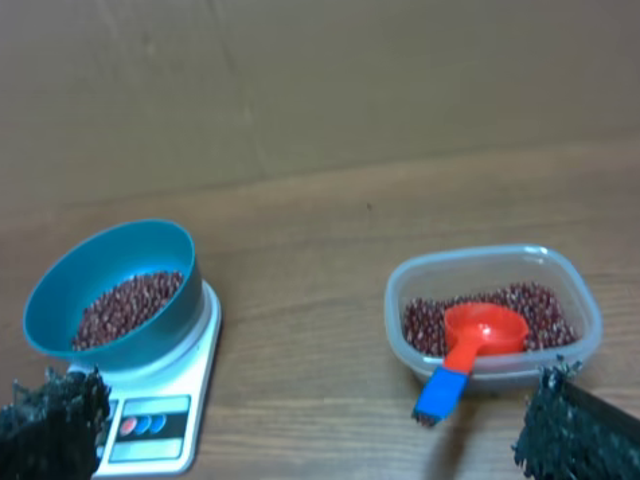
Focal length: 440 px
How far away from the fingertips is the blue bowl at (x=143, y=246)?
That's about 43.8 cm.

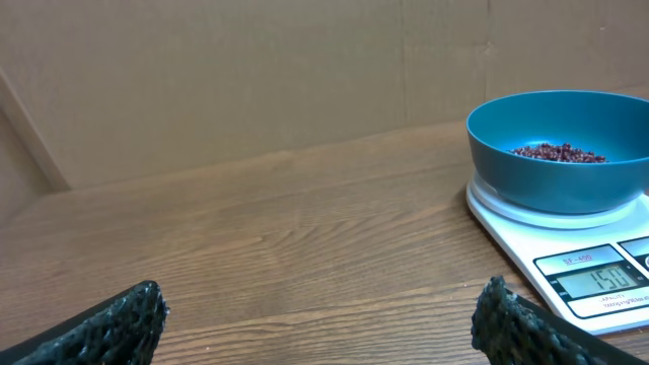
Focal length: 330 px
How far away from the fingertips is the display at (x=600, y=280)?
That's about 26.7 cm.

